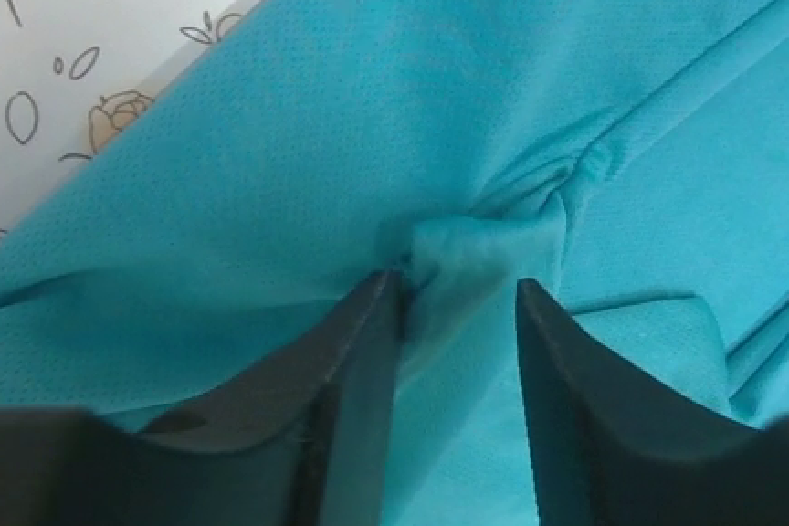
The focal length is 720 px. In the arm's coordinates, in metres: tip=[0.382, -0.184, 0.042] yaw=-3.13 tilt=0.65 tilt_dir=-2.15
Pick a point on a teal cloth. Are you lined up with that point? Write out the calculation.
Teal cloth: pixel (689, 53)
Where the gripper would land, going straight down: (433, 271)
Gap right in the picture ≈ 0.073 m
Gap up in the picture ≈ 0.042 m
Picture right, in the arm's axes = (cos(yaw), sin(yaw)) = (cos(-3.13), sin(-3.13)) = (-1.000, -0.012)
Picture up, in the arm's axes = (-sin(yaw), cos(yaw)) = (0.012, -1.000)
Move = gap right * picture right + gap up * picture up = 0.073 * (-1.000, -0.012) + 0.042 * (0.012, -1.000) = (-0.072, -0.043) m
Target = tip + move = (0.382, -0.184) + (-0.072, -0.043) = (0.310, -0.227) m
Length of the move = sqrt((-0.072)^2 + (-0.043)^2) = 0.084 m
Lined up (within 0.02 m)? 0.084 >= 0.02, so no
